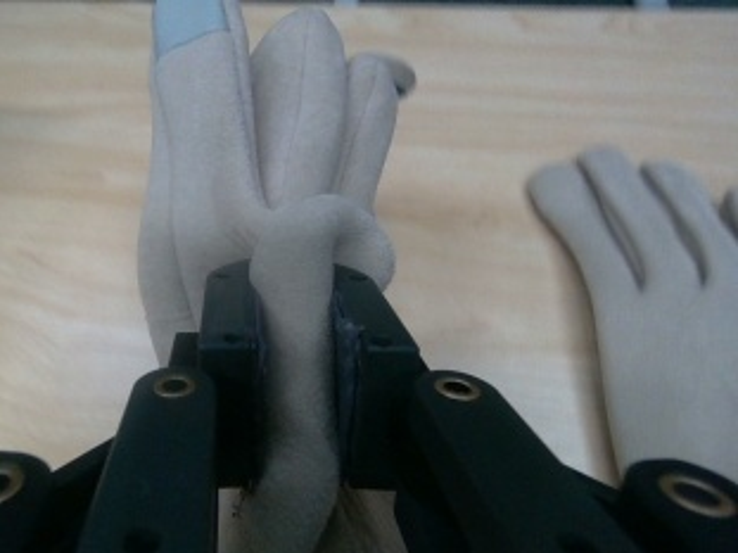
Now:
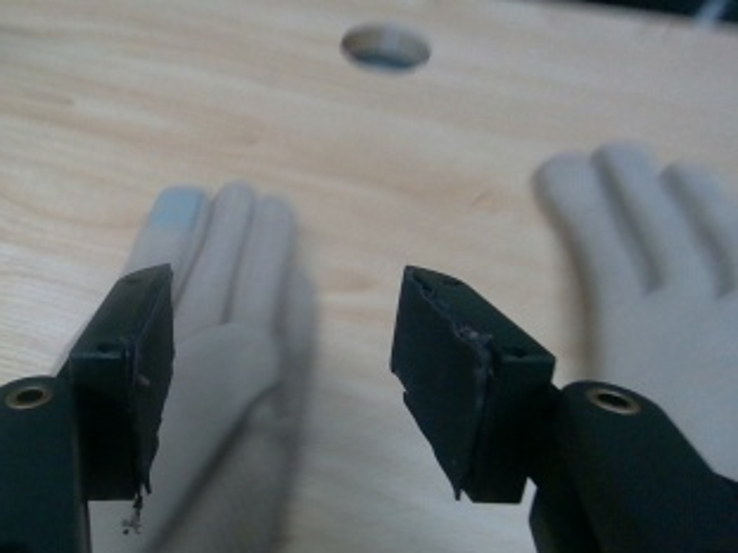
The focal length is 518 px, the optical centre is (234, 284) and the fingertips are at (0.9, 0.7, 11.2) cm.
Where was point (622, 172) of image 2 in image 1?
[600, 174]
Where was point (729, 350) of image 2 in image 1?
[713, 333]
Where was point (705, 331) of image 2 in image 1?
[691, 319]
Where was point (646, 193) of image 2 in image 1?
[625, 193]
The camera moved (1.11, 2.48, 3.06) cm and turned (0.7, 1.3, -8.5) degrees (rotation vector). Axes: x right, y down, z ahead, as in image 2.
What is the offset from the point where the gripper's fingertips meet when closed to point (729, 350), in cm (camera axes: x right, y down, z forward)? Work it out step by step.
Match in image 1: (713, 333)
Lens distortion: small
With the camera's turn undone = (713, 333) rotated by (-0.7, -1.3, 8.5) degrees = (680, 406)
Parallax in y = 406 − 350 = 56 px
Pixels from centre = 406 − 284 = 122 px
Depth = (focal length × move down − pixels from centre × move ahead) / parallax = (518 × 2.48 − 122 × 3.06) / 56 = (1284.64 − 373.32) / 56 = 911.32 / 56 = 16.3 cm
Right of the camera ≈ 15.8 cm
Down from the camera ≈ 2.1 cm
Offset = (right, down, depth) − fingertips = (15.8, 2.1, 16.3) − (0.9, 0.7, 11.2) = (14.9, 1.4, 5.1) cm
If I closed now, would that point be between the fingertips? no
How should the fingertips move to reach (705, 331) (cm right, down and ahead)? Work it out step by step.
Match in image 1: (691, 319)
Lens distortion: small
With the camera's turn undone = (691, 319) rotated by (-0.7, -1.3, 8.5) degrees = (661, 390)
Parallax in y = 390 − 331 = 59 px
Pixels from centre = 390 − 284 = 106 px
Depth = (focal length × move down − pixels from centre × move ahead) / parallax = (518 × 2.48 − 106 × 3.06) / 59 = (1284.64 − 324.36) / 59 = 960.28 / 59 = 16.3 cm
Right of the camera ≈ 15.0 cm
Down from the camera ≈ 1.5 cm
Offset = (right, down, depth) − fingertips = (15.0, 1.5, 16.3) − (0.9, 0.7, 11.2) = (14.1, 0.8, 5.1) cm
If I closed now, would that point be between the fingertips? no
